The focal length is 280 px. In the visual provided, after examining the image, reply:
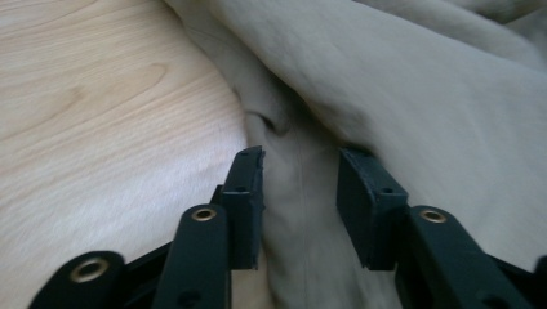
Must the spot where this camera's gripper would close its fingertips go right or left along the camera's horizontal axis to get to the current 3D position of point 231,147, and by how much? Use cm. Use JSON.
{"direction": "left", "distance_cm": 2.9}

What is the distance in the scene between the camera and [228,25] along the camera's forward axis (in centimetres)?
12.4

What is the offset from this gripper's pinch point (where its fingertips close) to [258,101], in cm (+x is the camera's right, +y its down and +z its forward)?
(-1.6, -3.2, 1.5)

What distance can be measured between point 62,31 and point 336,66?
0.487 ft

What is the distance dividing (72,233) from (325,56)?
0.120 m

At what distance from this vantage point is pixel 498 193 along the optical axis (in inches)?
4.90

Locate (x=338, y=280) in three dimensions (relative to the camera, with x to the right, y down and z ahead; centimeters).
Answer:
(2.1, 4.2, 9.2)

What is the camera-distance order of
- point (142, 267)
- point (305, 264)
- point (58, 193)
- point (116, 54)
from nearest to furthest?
1. point (142, 267)
2. point (305, 264)
3. point (58, 193)
4. point (116, 54)

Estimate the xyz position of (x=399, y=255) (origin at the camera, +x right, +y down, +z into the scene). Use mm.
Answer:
(34, 27, 75)

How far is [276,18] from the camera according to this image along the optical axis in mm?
111

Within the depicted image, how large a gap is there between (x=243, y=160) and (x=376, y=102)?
0.171 ft

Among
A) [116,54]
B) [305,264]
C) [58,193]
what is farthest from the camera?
[116,54]

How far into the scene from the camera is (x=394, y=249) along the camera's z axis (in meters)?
0.076

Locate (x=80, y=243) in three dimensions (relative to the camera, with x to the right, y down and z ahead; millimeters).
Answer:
(-75, 35, 108)

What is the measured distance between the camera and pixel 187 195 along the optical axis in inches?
4.77

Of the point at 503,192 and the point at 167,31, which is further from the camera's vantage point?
the point at 167,31

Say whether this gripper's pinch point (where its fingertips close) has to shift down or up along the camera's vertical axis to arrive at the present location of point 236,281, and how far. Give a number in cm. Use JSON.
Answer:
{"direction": "down", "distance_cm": 4.2}

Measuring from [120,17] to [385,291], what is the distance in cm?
18.7

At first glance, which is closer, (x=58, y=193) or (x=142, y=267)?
(x=142, y=267)

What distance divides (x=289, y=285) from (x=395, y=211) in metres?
0.042

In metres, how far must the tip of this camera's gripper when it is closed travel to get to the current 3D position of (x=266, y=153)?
0.015

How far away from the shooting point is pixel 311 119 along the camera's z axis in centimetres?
12.9

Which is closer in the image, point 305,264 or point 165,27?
point 305,264

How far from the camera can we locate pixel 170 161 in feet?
0.416

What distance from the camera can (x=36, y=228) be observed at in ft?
0.357

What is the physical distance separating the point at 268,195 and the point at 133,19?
13.3 cm

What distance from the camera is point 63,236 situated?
10.9cm
